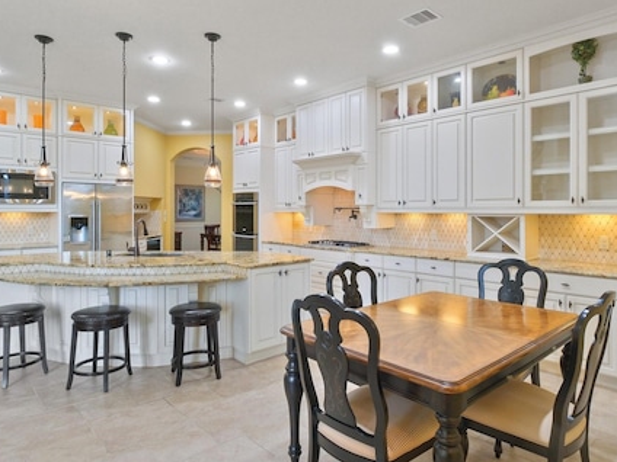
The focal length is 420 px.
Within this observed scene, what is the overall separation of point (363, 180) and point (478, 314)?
2.97m

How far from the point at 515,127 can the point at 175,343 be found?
3593 millimetres

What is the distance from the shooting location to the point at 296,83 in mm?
5163

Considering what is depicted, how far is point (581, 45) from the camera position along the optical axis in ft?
11.2

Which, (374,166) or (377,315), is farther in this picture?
(374,166)

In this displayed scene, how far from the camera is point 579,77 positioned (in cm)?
349

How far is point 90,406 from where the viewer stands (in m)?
3.11

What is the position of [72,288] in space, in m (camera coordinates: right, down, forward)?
(-2.10, 0.50, 3.87)

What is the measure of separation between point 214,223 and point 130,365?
8107 mm

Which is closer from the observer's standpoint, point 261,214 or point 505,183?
point 505,183

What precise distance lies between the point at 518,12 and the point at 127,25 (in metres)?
3.25

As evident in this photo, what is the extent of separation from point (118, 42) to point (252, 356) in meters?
3.19

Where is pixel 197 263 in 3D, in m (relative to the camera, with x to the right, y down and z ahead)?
(-0.98, 0.28, 3.80)

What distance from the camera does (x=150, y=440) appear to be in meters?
2.64

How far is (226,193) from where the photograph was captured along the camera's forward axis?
819cm

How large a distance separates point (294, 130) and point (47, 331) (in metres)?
3.99

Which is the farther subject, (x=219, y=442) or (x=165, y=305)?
(x=165, y=305)

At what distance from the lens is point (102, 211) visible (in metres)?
6.10

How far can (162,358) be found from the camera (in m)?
3.87

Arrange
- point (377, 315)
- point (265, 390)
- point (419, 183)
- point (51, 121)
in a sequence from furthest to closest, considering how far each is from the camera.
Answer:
1. point (51, 121)
2. point (419, 183)
3. point (265, 390)
4. point (377, 315)

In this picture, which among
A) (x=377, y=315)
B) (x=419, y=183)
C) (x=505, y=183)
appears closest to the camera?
(x=377, y=315)

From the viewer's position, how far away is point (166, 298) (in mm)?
3834

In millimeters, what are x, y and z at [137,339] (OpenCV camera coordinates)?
(-1512, 957, 3847)
